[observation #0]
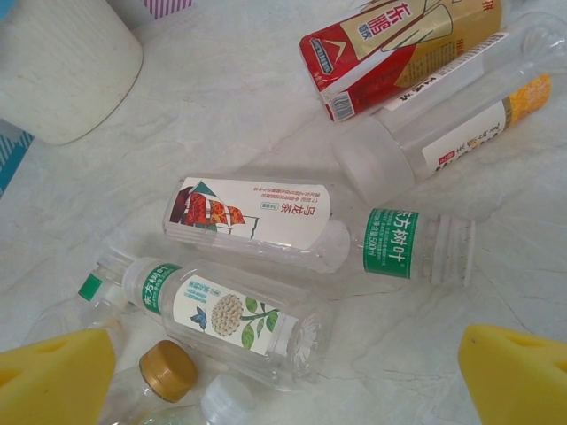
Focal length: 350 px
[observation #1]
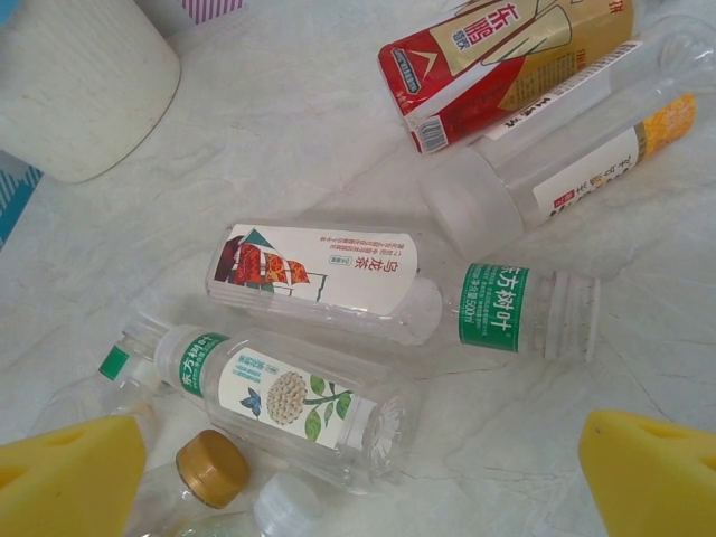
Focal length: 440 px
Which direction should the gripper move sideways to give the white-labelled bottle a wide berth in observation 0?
left
